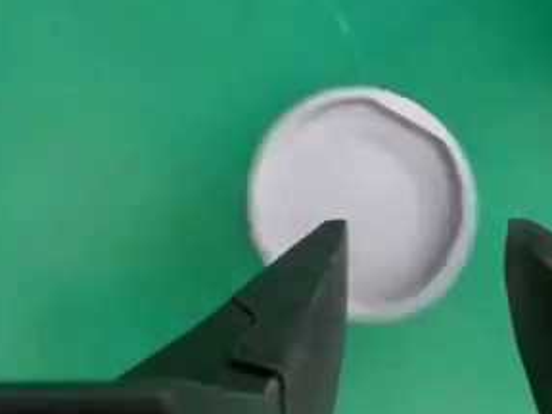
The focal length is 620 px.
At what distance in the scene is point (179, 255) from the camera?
0.664ft

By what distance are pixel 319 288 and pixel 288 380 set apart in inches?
0.75

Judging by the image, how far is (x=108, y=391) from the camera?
0.131 feet

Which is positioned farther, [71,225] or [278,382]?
[71,225]

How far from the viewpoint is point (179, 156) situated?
0.205 meters

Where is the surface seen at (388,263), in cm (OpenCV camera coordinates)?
(3.5, 1.7, 19.4)

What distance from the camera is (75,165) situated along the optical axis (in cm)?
20.2

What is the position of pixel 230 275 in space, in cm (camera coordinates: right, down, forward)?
(-1.3, 2.1, 20.4)

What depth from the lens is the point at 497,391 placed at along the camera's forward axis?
0.682ft

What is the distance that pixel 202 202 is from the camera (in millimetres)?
205

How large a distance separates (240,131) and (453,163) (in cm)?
6.9

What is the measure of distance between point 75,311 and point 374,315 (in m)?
0.088

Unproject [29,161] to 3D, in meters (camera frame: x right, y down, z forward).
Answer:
(-0.072, -0.014, 0.201)

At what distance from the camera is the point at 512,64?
8.61 inches

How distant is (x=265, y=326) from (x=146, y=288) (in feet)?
0.443

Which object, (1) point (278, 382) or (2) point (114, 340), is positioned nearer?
(1) point (278, 382)

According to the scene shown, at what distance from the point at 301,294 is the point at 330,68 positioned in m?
0.146

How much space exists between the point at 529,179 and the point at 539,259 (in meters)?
0.141

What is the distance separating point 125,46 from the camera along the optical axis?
0.207 meters

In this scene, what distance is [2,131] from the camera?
201 mm
